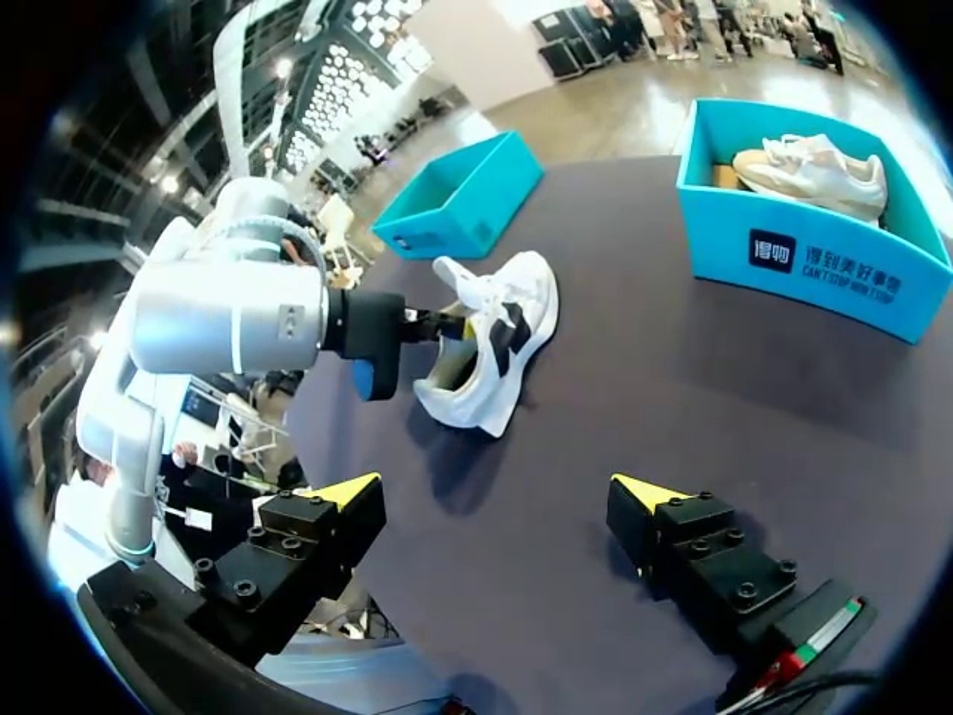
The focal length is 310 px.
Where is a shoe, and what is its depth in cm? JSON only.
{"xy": [471, 388], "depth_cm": 36.1}
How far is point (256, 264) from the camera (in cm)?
19.3
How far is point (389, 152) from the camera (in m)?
5.625
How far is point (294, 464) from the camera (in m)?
2.236
